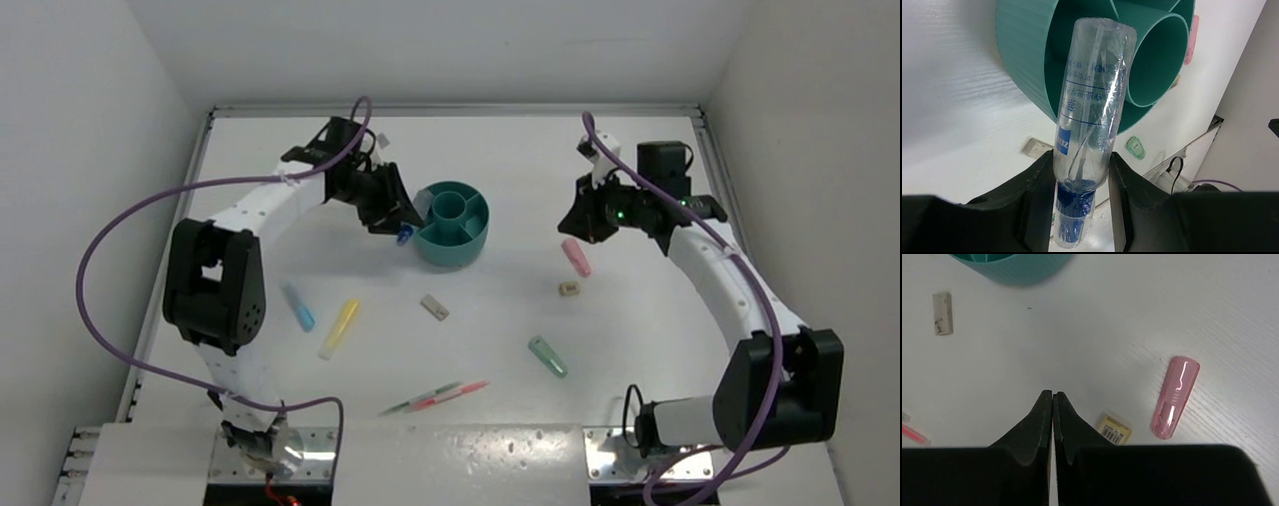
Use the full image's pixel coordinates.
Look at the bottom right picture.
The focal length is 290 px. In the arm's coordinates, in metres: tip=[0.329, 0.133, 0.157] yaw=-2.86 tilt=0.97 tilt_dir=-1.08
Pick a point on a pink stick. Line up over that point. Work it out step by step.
Pink stick: pixel (1175, 396)
Where the gripper would land: (1099, 388)
Offset right in the picture ~ 0.076 m
Offset up in the picture ~ -0.007 m
Picture right, in the arm's axes = (cos(yaw), sin(yaw)) = (cos(-2.86), sin(-2.86)) = (-0.961, -0.278)
Picture up, in the arm's axes = (-sin(yaw), cos(yaw)) = (0.278, -0.961)
Move = offset right * picture right + offset up * picture up = 0.076 * (-0.961, -0.278) + (-0.007) * (0.278, -0.961) = (-0.075, -0.014) m
New position = tip + move = (0.329, 0.133) + (-0.075, -0.014) = (0.254, 0.119) m
Distance to move = sqrt((-0.075)**2 + (-0.014)**2) = 0.076 m
Lined up before moving (within 0.02 m)? 0.076 >= 0.02, so no
